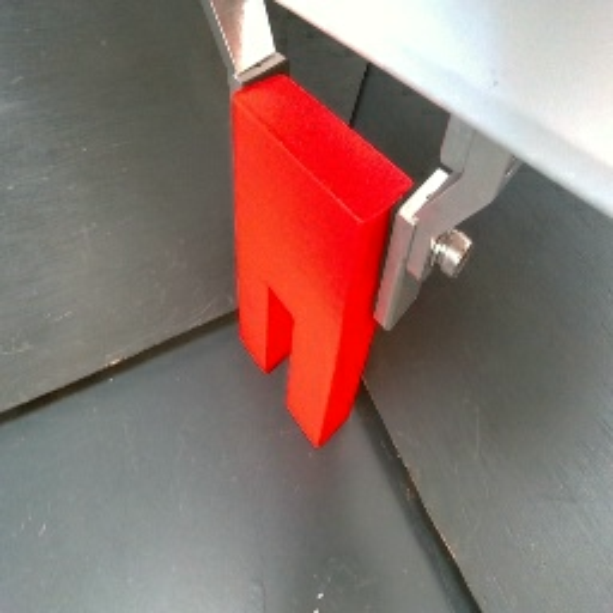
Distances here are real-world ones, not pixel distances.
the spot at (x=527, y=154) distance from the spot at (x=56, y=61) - 182 mm
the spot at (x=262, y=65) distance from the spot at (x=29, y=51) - 101 mm
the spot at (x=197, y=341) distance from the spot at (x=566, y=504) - 166 mm
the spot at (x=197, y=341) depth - 198 mm
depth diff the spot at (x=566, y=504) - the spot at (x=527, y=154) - 63 mm
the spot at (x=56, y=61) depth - 159 mm
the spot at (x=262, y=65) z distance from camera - 140 mm
